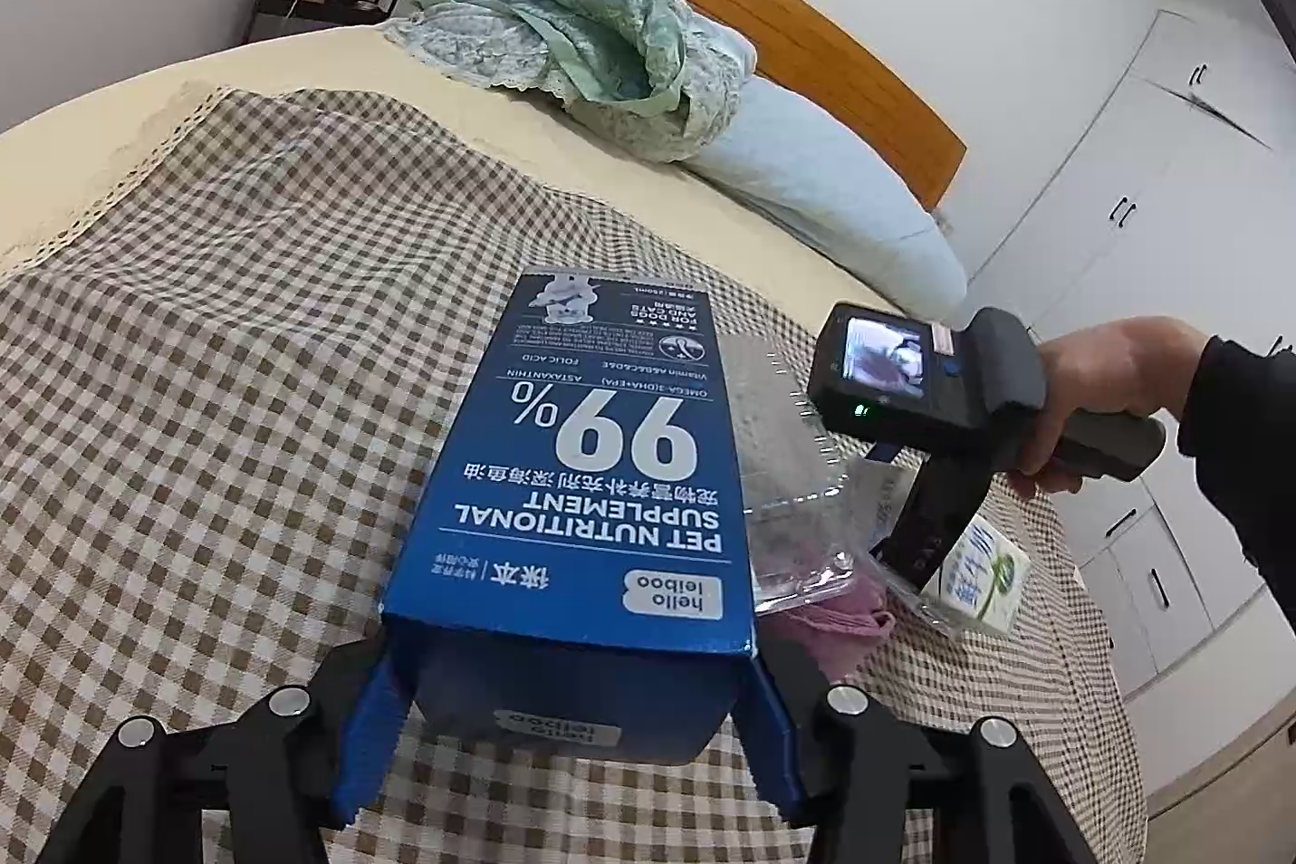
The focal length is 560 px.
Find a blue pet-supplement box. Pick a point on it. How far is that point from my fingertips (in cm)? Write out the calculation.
Where the fingertips would meet: at (565, 599), depth ≈ 13.1 cm
Blue pet-supplement box: at (570, 598), depth ≈ 8.5 cm
Ahead = object depth − fingertip depth = 8.5 − 13.1 = -4.6 cm
Right of the fingertips ≈ 0.1 cm
Down from the fingertips ≈ -1.2 cm
Distance = √(ahead² + right² + down²) = √((-4.6)² + 0.1² + (-1.2)²) = 4.8 cm
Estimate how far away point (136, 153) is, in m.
0.22
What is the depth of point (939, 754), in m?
0.06
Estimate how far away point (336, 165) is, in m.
0.28
